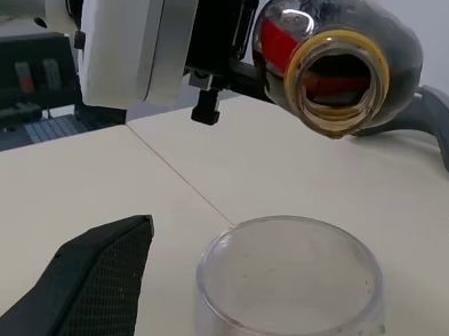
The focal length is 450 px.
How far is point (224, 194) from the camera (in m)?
0.525
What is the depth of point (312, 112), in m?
0.121
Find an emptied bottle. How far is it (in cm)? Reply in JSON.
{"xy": [317, 61], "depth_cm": 11.9}
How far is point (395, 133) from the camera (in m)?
0.653
